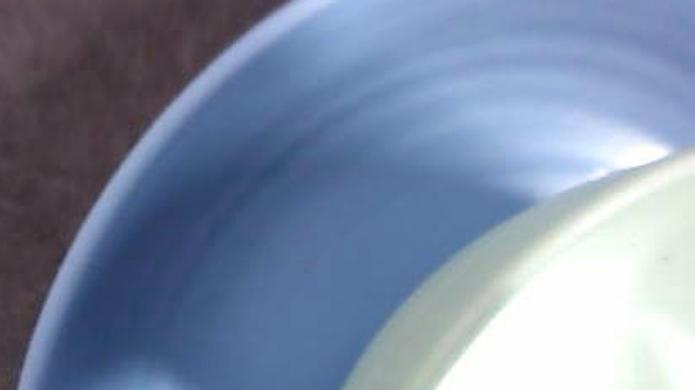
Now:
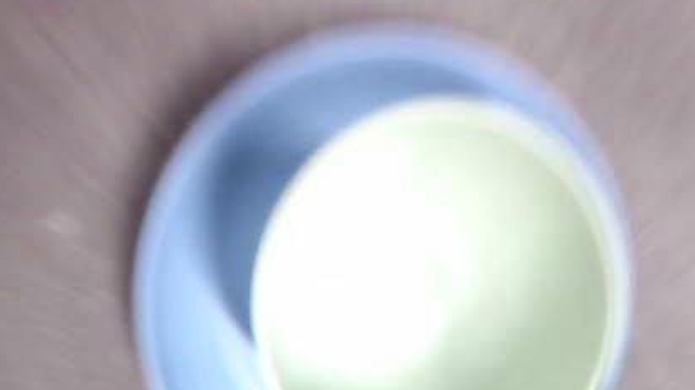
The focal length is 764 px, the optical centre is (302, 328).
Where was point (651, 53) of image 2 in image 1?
out of view
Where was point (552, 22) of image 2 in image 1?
out of view
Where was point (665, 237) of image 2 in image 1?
out of view
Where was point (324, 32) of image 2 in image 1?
out of view
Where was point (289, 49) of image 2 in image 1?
out of view
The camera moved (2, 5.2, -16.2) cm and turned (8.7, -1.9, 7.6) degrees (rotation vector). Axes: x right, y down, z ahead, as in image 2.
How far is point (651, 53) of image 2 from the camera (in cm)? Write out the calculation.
Match in image 1: out of view, so can't triangulate
Depth by eye ≈ 34.1 cm
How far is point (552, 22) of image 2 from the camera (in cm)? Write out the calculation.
Match in image 1: out of view, so can't triangulate
Depth by eye ≈ 32.9 cm
